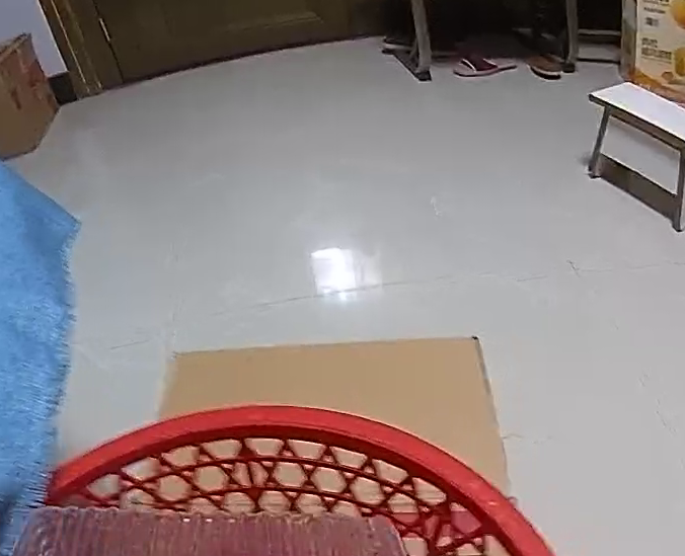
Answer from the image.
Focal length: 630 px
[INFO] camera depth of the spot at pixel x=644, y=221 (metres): 1.3
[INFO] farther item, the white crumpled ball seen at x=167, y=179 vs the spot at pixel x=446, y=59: No white crumpled ball in this image.
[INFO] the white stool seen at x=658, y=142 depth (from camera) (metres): 1.3
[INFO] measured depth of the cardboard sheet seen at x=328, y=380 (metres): 0.4
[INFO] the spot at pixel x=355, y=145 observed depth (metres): 1.7
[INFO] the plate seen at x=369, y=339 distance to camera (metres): Not in this picture.
